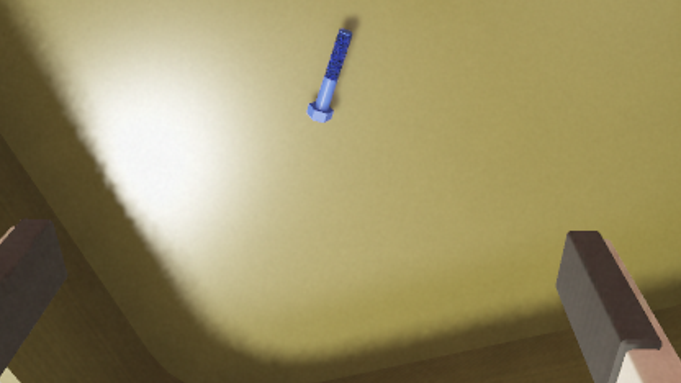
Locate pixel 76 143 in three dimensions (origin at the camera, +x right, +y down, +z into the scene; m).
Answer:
(-0.098, -0.018, 0.226)

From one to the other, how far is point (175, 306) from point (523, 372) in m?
0.151

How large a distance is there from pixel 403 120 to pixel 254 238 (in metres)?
0.079

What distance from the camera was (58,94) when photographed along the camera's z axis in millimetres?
216

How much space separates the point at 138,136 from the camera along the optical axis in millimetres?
224

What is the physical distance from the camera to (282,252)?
250 mm

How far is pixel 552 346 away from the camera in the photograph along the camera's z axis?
26.2 cm

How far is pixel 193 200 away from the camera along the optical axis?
238 mm

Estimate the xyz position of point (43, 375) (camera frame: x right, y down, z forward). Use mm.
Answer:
(-104, 64, 218)

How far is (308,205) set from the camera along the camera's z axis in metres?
0.237

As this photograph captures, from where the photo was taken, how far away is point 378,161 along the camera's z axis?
22.5 centimetres

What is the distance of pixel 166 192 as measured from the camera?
0.237 meters
